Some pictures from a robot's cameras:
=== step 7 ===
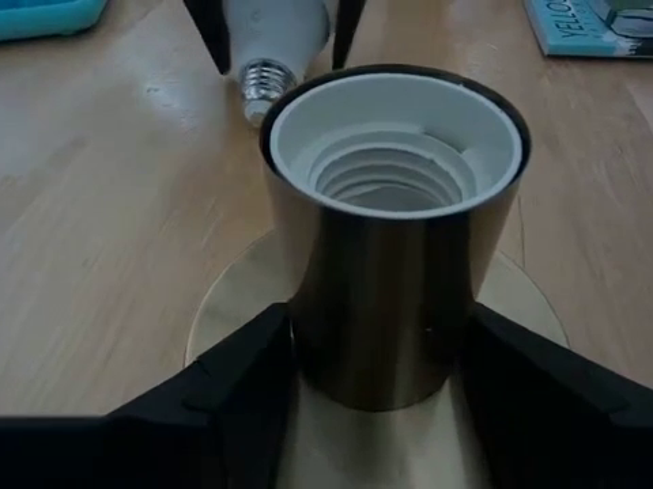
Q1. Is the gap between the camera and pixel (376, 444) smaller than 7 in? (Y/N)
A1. Y

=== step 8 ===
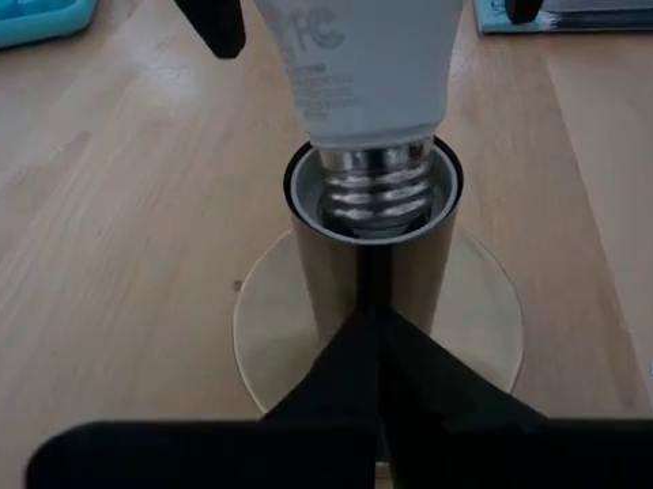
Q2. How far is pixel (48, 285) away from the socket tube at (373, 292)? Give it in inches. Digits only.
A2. 6.3

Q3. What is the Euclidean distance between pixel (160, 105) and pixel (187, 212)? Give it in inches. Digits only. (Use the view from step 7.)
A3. 3.4

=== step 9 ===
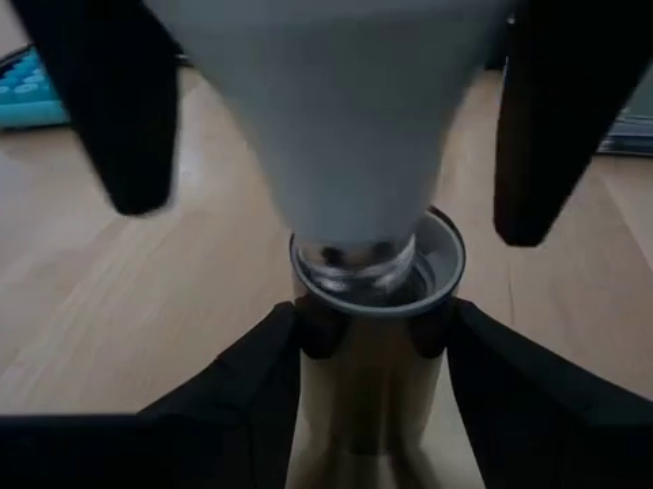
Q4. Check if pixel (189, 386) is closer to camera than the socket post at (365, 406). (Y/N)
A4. Y

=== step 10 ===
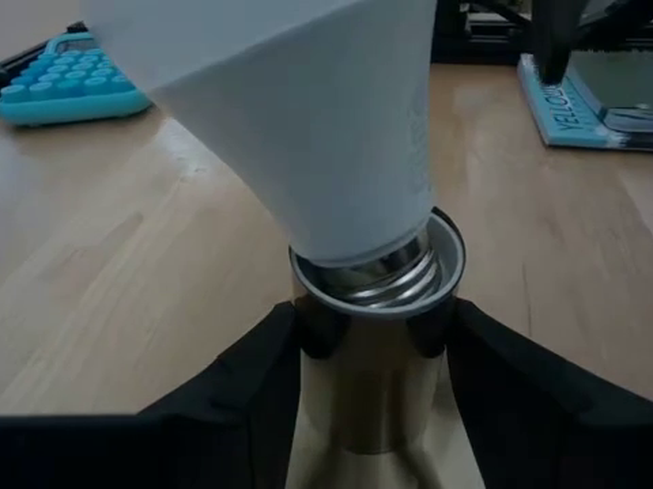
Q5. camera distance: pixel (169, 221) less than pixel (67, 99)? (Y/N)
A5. Y

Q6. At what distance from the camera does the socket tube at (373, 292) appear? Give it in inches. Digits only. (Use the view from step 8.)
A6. 3.9

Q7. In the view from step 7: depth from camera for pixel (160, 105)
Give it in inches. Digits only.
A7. 9.0

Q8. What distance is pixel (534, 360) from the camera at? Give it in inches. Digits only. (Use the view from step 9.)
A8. 2.9

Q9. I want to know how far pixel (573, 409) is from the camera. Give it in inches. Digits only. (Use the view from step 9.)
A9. 2.3

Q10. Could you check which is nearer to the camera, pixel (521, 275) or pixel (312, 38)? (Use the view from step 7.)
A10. pixel (521, 275)

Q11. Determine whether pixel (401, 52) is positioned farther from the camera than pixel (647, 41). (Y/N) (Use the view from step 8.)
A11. N

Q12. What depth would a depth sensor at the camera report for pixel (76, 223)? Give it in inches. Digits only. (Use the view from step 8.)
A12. 8.4

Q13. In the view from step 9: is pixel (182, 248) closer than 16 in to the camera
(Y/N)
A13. Y

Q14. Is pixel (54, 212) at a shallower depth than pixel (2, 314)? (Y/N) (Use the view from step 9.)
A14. N

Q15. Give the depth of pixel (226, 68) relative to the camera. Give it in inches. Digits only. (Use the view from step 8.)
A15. 11.4

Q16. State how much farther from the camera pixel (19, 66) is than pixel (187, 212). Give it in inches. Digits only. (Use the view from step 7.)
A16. 3.7

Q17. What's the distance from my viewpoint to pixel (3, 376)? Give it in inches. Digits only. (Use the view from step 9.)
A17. 6.6

